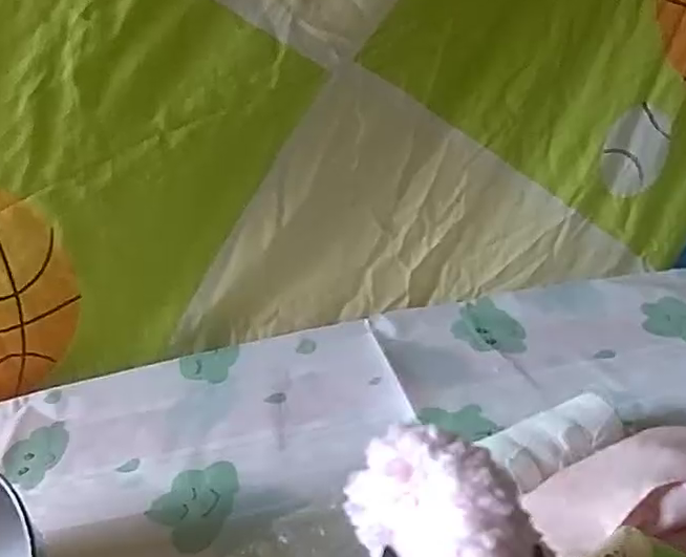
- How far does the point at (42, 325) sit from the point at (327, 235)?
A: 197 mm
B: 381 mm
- A
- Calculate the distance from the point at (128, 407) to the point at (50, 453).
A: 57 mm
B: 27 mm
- A
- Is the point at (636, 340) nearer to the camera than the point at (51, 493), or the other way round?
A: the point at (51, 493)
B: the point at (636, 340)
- A
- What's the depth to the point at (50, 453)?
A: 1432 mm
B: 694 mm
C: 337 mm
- C
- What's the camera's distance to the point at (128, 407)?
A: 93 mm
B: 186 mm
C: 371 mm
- C
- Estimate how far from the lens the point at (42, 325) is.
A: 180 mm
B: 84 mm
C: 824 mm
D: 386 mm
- D
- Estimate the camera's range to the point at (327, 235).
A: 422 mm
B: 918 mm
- A
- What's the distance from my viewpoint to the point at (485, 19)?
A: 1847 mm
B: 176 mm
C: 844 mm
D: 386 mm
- D
